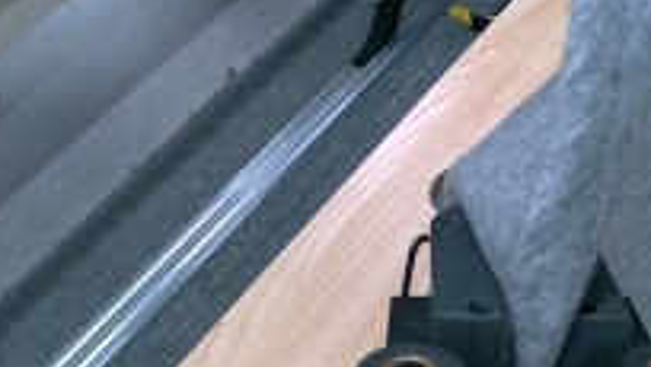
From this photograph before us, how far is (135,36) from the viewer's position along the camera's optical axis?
1.769 meters

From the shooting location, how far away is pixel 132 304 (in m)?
1.282

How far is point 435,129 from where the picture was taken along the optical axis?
546mm

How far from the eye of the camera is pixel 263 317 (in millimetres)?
487

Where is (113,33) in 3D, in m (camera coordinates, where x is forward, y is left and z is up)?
(1.804, 0.506, 0.362)

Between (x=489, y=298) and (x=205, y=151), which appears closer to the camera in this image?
(x=489, y=298)

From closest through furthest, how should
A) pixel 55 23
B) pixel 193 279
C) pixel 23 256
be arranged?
pixel 193 279, pixel 23 256, pixel 55 23

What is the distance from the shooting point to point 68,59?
178.7cm

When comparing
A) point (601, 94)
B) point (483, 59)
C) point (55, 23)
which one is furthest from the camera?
point (55, 23)

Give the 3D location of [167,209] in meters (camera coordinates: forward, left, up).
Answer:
(1.402, 0.298, -0.052)

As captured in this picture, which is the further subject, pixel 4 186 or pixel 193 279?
pixel 4 186

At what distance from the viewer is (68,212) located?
4.833 feet

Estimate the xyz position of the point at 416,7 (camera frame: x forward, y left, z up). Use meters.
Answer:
(1.588, -0.211, 0.399)

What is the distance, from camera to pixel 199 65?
1.639 meters

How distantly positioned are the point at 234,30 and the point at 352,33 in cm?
29.4

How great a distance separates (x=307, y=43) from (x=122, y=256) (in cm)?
60.8

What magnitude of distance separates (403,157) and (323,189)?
813mm

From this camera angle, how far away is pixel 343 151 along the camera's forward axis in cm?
139.1

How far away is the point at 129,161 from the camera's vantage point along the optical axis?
1.514 m

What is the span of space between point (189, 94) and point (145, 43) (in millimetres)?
249

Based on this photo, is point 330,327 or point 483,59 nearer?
point 330,327

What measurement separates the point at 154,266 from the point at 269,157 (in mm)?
299
